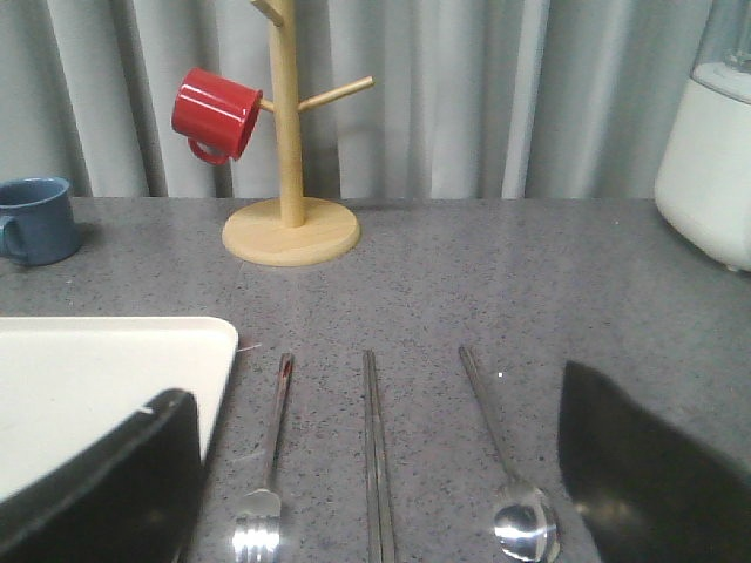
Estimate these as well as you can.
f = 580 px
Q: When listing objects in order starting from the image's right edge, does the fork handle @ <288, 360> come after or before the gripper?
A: after
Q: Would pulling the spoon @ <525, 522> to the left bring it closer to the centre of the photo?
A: yes
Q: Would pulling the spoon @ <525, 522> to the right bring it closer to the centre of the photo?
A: no
